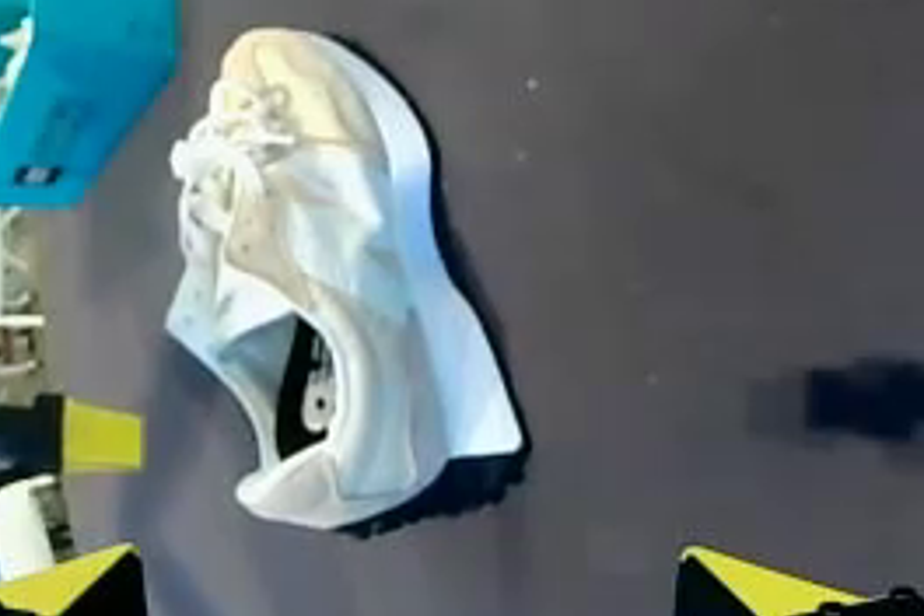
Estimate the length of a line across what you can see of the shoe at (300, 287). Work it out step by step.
Actual size ≈ 13.6 cm
Opposite edges: (170, 330), (440, 242)
Size in the image = √((440 − 170)² + (330 − 242)²) = 284 px
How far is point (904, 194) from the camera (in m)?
0.203
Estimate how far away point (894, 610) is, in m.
0.069
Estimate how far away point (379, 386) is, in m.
0.315
